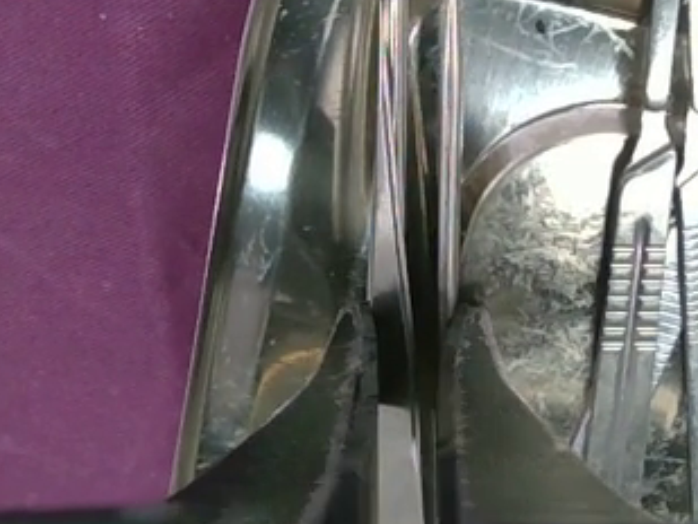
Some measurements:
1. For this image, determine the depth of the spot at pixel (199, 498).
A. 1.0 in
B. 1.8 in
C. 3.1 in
C
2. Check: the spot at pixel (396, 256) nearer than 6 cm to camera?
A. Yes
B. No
B
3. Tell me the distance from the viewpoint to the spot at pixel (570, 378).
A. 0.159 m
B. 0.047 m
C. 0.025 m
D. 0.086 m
A
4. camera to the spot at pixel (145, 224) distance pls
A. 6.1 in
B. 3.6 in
A
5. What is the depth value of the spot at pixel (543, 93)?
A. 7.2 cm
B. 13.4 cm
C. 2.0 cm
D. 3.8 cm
B
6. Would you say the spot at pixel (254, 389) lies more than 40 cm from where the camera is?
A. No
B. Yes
A
